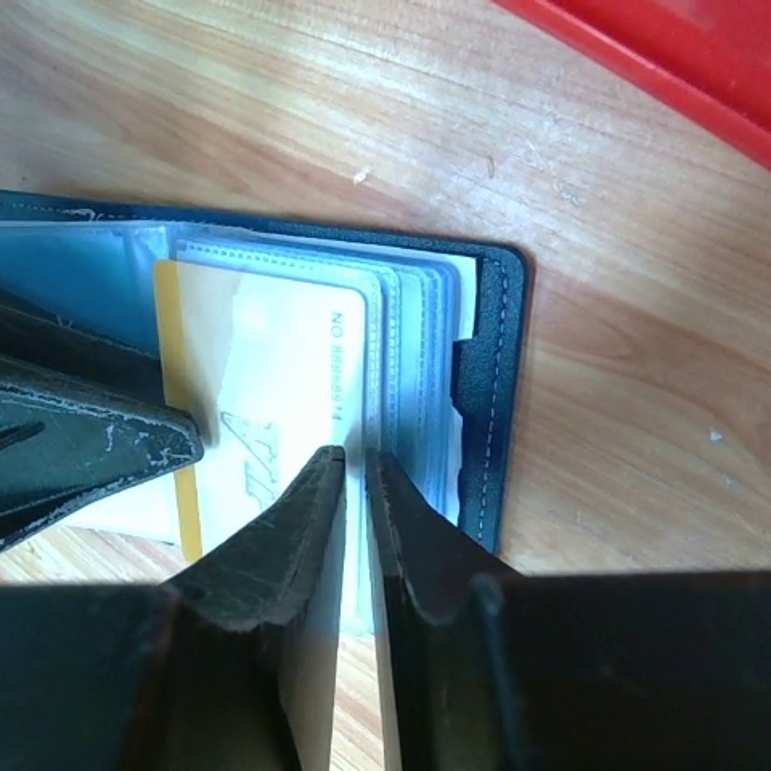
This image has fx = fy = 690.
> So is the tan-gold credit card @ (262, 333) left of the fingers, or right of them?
left
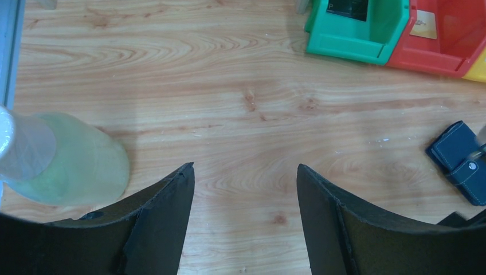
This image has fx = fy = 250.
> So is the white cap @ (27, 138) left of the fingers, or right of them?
left
